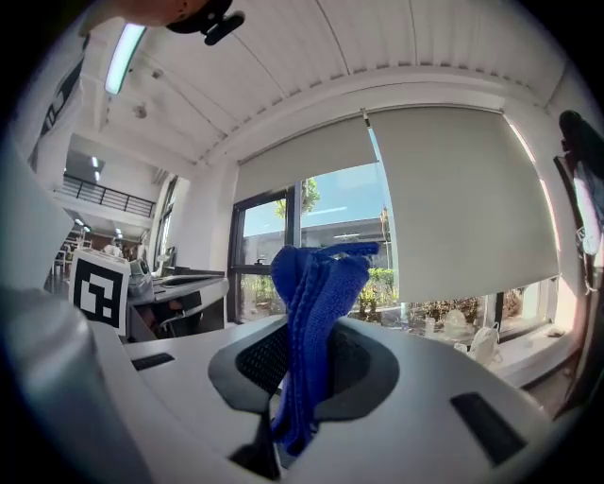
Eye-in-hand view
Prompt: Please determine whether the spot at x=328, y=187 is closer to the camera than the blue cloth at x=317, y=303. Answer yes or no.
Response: no

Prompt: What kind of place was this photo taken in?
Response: It was taken indoors, in a bright room with white walls and large windows.

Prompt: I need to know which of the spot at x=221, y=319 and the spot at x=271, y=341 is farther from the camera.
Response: the spot at x=221, y=319

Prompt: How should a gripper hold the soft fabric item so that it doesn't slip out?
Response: Pinch its folds firmly.

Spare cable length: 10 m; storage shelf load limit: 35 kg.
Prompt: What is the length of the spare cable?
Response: 10 m

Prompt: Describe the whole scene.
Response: A blue cloth is held up in front of the camera by a gripper with dark jaws. Behind it are large windows with pale roller blinds, one of them partly raised to show plants and blue sky outside. A black and white square marker stands to the left, and a tube light is on the ceiling.

